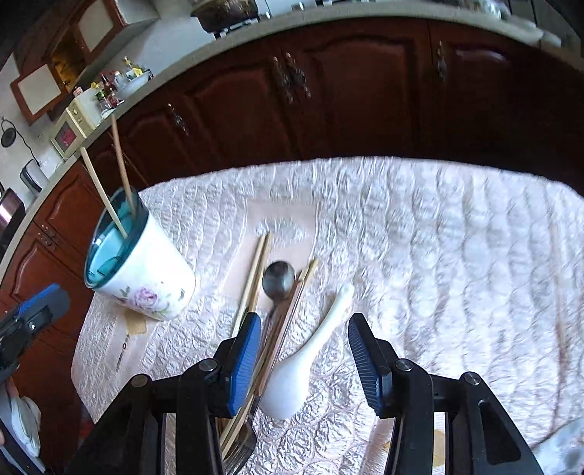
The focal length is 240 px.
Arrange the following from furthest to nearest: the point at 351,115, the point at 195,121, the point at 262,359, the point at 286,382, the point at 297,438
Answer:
the point at 195,121 → the point at 351,115 → the point at 262,359 → the point at 286,382 → the point at 297,438

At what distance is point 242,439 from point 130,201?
0.898 feet

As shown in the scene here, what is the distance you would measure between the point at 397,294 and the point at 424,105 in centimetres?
61.9

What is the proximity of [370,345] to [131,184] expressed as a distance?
49.75 inches

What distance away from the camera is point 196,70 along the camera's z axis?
55.4cm

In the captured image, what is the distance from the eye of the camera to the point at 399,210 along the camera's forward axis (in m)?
0.23

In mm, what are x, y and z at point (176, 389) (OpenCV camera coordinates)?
(-42, 53, 64)

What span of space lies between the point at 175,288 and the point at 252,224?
0.13m

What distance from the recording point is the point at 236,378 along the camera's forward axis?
7.1 centimetres

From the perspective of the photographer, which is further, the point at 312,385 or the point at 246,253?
the point at 246,253

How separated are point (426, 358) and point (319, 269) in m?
0.14

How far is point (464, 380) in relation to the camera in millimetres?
56

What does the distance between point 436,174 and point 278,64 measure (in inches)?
21.92

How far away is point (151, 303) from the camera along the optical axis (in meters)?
0.23

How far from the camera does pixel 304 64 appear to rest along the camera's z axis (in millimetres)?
524

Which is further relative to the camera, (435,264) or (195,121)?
(195,121)

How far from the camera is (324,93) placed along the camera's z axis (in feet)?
1.92

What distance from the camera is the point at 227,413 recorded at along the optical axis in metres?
0.06

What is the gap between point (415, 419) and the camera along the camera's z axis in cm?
4.4

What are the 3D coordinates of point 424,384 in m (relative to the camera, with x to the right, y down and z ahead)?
(0.043, 0.047, 0.057)

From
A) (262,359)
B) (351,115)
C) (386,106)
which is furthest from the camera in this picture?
(351,115)

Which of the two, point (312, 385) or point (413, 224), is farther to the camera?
point (413, 224)

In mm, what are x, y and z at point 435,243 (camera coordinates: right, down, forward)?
(144, 3, 207)
